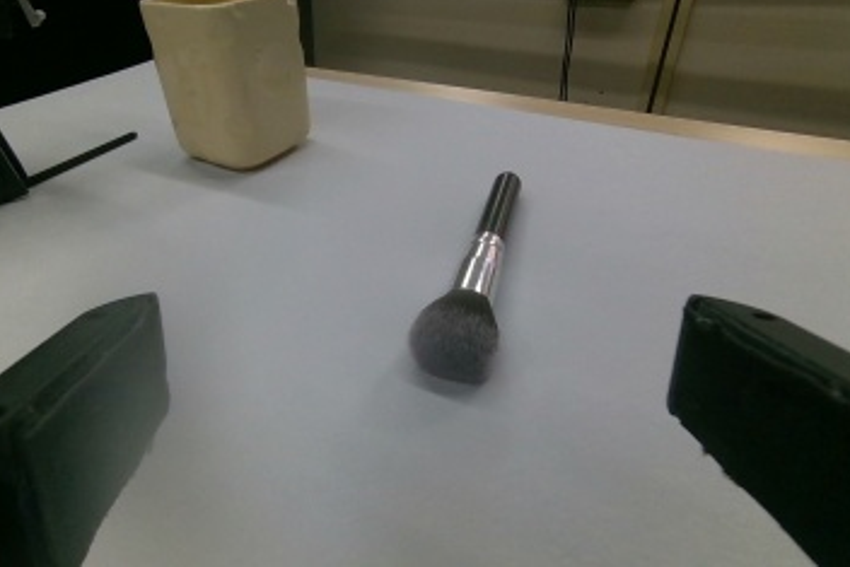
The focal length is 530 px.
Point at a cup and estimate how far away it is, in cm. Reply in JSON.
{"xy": [220, 30], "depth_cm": 31.1}
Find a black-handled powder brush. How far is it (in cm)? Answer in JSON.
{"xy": [452, 336], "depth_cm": 19.5}
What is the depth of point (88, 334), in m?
0.07
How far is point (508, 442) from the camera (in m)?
0.18
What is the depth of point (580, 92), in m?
1.40
